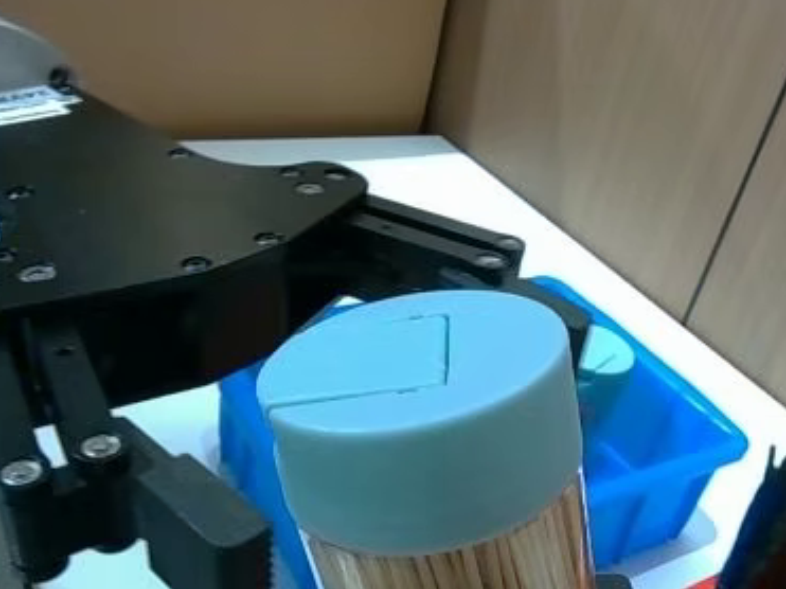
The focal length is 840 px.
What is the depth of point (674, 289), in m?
0.679
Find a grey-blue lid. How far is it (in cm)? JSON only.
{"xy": [420, 409], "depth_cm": 10.7}
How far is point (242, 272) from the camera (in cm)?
15.3
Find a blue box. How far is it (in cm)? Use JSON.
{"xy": [655, 445], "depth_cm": 48.0}
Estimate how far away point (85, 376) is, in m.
0.129
